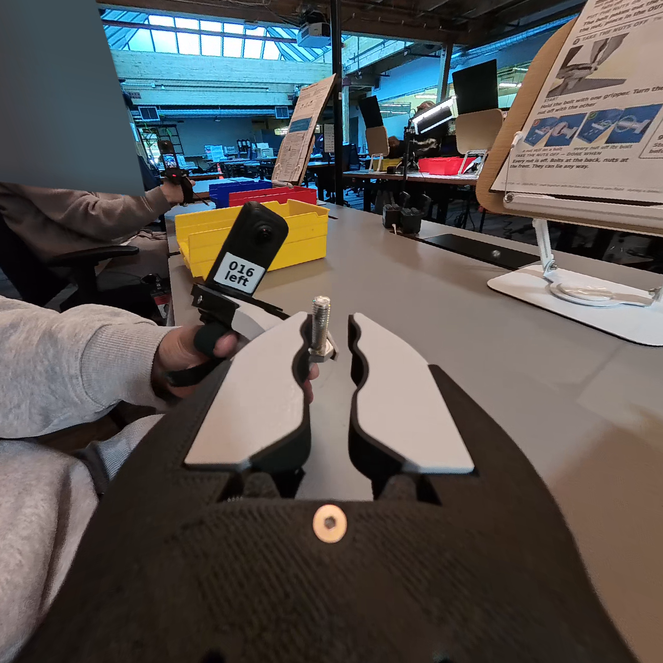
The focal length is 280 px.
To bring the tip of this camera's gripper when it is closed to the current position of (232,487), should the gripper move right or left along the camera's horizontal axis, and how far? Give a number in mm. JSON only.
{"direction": "left", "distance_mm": 22}

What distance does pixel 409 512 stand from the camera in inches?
2.06

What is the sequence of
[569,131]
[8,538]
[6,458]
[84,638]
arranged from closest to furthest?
[84,638] → [8,538] → [6,458] → [569,131]

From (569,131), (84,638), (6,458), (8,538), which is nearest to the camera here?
(84,638)

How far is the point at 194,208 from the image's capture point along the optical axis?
137.4 centimetres

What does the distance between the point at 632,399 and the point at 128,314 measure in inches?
19.32

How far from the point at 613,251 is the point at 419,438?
9.109 feet

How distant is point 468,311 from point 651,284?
0.32 m

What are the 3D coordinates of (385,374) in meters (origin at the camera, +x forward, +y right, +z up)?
(0.091, 0.018, -0.014)

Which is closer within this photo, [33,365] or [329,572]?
[329,572]

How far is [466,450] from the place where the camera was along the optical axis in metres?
0.07

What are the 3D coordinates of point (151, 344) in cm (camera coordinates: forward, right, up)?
(24.0, -15.5, -1.1)

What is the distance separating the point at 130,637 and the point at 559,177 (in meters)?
0.49

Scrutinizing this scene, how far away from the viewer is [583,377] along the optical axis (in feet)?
0.94

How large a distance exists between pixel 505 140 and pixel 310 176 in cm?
502.8

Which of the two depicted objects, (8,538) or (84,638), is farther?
(8,538)

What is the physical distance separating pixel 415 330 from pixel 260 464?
33.5 cm

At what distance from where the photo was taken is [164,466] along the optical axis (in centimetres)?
6.3

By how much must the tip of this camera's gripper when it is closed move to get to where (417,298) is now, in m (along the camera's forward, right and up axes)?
(0.307, 0.140, 0.047)

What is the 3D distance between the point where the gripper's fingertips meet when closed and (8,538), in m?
0.24

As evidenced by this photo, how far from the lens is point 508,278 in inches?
19.10

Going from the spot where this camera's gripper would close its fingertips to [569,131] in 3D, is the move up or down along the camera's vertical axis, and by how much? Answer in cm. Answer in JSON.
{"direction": "up", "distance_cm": 23.6}

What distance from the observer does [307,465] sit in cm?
22.1

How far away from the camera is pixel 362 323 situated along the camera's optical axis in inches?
4.67

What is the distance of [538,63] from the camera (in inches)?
14.89

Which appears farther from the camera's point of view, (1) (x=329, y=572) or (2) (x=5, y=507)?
(2) (x=5, y=507)

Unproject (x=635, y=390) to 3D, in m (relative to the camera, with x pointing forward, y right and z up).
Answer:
(0.267, 0.292, -0.056)
